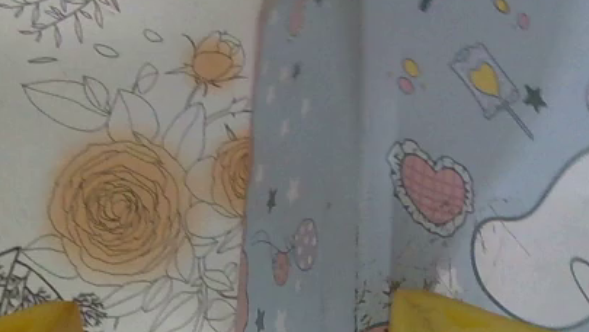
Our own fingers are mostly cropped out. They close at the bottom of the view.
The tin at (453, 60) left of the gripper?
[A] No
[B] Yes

A

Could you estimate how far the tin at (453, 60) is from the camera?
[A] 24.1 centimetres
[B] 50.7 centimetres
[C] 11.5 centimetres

C

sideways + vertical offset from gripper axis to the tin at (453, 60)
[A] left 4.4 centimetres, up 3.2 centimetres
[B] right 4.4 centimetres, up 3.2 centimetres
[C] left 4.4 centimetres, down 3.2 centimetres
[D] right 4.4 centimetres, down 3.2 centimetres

B

